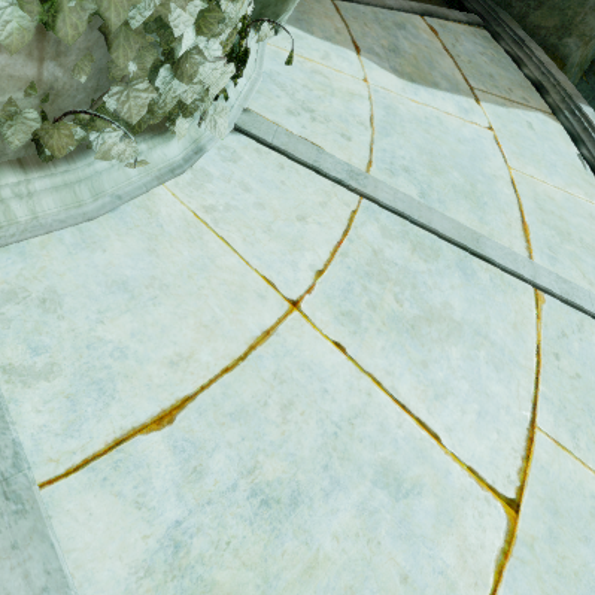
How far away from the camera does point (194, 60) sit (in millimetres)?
2008

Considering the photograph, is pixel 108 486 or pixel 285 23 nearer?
pixel 108 486

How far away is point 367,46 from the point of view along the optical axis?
460cm

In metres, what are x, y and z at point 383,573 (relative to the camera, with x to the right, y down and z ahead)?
(0.32, 1.08, 2.13)

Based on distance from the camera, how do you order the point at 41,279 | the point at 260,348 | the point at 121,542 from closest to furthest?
the point at 121,542 → the point at 41,279 → the point at 260,348

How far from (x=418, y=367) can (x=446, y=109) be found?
2953 mm

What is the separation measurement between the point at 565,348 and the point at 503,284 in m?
0.54

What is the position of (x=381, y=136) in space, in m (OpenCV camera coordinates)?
(0.65, -1.31, 3.84)

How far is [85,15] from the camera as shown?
148 centimetres

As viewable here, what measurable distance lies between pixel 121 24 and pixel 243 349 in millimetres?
1487

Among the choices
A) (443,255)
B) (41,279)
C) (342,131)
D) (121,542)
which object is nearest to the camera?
(121,542)

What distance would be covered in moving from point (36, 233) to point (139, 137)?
2.48 feet

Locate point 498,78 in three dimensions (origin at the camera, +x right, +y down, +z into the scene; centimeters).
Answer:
(230, -258, 565)

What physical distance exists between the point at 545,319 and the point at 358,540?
217cm

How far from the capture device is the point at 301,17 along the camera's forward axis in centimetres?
433

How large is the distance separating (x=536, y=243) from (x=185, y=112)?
297cm

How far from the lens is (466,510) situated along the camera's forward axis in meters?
2.47

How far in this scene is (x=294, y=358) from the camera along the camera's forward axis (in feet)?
7.91

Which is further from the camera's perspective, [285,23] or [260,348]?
[285,23]

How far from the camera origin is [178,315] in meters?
2.21

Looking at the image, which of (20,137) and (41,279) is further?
(41,279)

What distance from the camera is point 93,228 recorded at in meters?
2.20

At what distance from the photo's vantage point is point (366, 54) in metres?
4.50
